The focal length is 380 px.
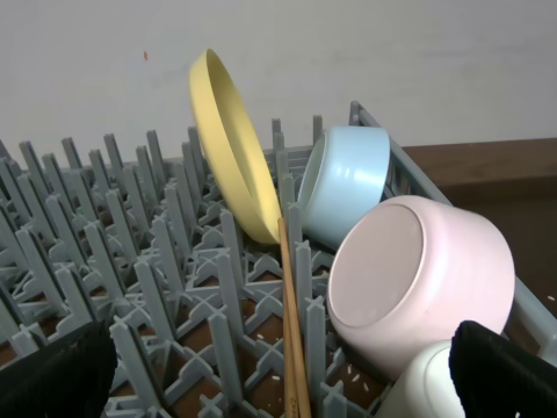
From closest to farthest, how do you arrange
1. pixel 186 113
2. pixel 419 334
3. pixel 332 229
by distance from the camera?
pixel 419 334 < pixel 332 229 < pixel 186 113

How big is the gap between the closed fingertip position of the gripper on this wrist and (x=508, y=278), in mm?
155

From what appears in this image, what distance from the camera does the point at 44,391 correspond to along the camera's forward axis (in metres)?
0.071

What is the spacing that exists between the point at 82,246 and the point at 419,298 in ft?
1.067

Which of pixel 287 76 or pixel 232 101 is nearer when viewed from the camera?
pixel 232 101

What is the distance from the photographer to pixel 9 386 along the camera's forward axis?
64 mm

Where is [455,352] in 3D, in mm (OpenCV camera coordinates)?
(43, 35, 90)

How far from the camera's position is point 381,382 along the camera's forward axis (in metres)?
0.257

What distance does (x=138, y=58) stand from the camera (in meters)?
0.541

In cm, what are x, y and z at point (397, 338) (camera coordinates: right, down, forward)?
(6.1, 6.7, 19.4)

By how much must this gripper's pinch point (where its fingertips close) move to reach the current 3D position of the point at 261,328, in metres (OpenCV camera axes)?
(-0.012, 0.062, 0.210)

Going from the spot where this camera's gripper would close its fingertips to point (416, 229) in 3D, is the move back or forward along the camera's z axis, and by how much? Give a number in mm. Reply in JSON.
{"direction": "forward", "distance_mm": 115}

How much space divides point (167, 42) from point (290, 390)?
488mm

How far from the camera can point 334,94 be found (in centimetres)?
56.8

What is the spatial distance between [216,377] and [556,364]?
0.649ft

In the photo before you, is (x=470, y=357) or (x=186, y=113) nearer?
(x=470, y=357)

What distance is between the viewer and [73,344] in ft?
0.266

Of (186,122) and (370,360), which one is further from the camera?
(186,122)

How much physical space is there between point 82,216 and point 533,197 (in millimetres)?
534

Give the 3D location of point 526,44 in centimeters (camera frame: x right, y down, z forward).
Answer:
(35.5, -23.5, 53.6)

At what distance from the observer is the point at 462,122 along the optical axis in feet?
1.944

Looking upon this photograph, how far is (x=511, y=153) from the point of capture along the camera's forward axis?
22.16 inches

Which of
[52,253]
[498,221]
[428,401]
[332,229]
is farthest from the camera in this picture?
[498,221]

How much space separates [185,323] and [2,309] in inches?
4.94

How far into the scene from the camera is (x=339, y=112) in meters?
0.581

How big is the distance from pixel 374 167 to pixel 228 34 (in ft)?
1.151

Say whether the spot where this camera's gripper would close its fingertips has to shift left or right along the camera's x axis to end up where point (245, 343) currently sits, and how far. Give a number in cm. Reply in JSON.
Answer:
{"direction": "left", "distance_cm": 2.3}
